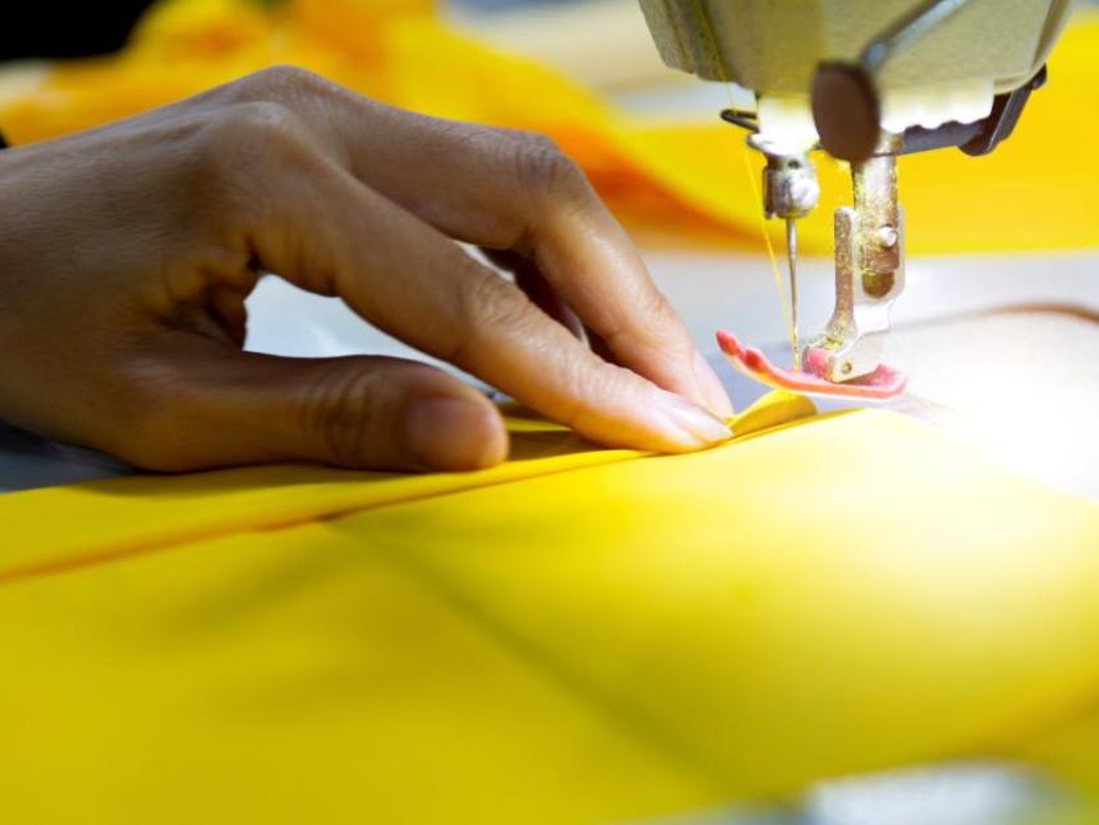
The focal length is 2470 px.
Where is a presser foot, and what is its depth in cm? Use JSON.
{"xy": [811, 374], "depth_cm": 39.7}
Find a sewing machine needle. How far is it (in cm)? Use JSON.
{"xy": [793, 290], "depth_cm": 38.4}
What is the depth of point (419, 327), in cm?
38.7
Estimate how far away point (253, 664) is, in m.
0.329
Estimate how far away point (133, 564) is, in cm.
35.7
